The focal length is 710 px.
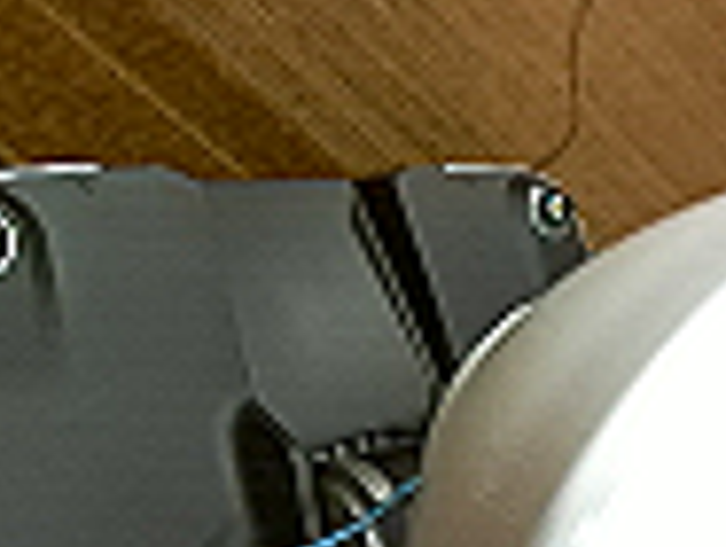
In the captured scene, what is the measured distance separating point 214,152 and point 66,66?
196 millimetres

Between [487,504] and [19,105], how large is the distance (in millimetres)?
788

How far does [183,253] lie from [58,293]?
96mm

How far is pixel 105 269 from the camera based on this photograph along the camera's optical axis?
0.50 meters

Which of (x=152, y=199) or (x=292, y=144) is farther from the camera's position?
(x=292, y=144)

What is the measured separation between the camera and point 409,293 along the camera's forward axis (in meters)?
0.62

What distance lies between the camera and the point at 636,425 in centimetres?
10.9

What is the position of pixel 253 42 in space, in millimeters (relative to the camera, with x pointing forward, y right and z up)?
(952, -148, 308)

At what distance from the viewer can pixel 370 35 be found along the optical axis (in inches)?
41.93

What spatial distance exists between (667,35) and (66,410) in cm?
139.4

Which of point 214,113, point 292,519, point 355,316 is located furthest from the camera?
point 214,113

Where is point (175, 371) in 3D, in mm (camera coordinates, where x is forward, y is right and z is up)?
(485, -132, -69)

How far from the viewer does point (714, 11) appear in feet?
5.06

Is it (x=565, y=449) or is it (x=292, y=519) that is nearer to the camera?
(x=565, y=449)

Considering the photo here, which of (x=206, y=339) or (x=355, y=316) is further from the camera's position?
(x=355, y=316)

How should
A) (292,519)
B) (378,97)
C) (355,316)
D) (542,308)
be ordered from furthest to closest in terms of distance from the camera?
(378,97) → (355,316) → (292,519) → (542,308)

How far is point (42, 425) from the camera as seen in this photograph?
44.2 centimetres

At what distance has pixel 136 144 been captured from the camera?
32.48 inches

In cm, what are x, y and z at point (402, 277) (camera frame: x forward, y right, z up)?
(62.8, 3.3, -0.4)

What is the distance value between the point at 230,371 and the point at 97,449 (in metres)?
0.10

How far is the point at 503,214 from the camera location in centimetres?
69.3

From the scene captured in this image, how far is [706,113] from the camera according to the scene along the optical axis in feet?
4.80

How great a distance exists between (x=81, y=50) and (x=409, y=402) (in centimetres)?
57.1
